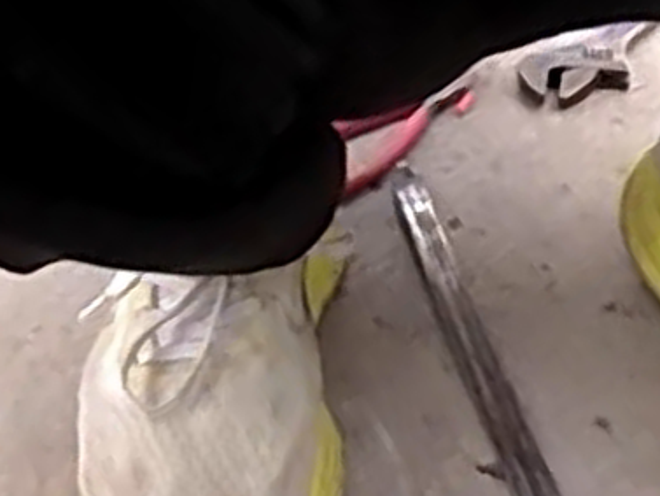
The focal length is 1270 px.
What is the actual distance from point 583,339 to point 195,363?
194 mm

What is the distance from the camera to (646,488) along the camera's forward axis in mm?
521

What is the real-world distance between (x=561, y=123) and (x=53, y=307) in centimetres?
31.2

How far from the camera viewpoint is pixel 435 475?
1.768 ft

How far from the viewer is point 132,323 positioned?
52.5cm

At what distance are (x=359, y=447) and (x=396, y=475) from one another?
0.023 meters

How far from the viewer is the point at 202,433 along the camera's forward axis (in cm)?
48.9

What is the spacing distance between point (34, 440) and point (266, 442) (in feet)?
0.423

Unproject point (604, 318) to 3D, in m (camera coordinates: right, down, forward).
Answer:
(0.131, 0.033, 0.603)

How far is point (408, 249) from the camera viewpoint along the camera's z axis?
655 mm

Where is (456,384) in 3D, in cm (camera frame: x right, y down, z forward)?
(5.8, 6.3, 58.2)

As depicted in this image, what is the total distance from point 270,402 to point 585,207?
0.262 meters

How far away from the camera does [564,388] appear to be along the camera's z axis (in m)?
0.567

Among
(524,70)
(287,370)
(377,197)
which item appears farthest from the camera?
(524,70)

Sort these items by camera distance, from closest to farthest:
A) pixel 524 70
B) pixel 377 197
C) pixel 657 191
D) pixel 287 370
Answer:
pixel 287 370 → pixel 657 191 → pixel 377 197 → pixel 524 70

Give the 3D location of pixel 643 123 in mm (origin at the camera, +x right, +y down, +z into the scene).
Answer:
(183, -73, 742)

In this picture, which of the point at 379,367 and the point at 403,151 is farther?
the point at 403,151

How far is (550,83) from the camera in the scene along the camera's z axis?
76.8 cm

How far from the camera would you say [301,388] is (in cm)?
51.0

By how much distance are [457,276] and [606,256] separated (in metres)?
0.077

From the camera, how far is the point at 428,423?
566mm

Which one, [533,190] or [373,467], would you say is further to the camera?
[533,190]

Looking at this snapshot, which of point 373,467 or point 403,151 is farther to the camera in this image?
point 403,151
